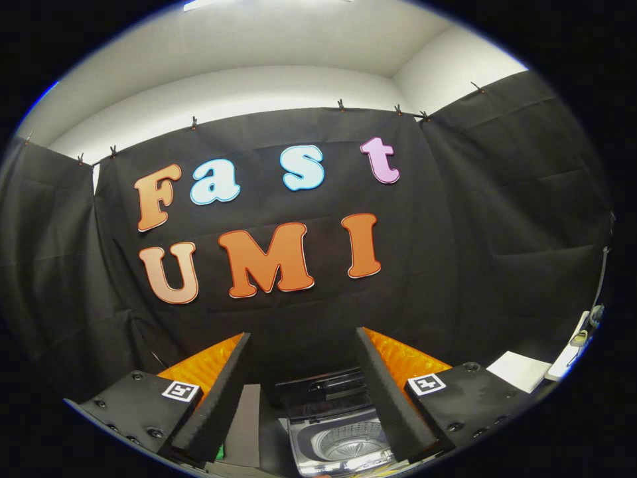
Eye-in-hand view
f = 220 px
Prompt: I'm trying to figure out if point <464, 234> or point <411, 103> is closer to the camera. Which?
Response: point <464, 234>

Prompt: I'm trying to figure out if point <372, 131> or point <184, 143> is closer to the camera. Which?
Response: point <184, 143>

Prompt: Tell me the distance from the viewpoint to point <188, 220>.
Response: 34.3 in

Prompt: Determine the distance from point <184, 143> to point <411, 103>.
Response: 64.0 in

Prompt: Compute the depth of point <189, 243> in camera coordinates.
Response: 34.0 in

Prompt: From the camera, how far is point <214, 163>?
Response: 35.6 in

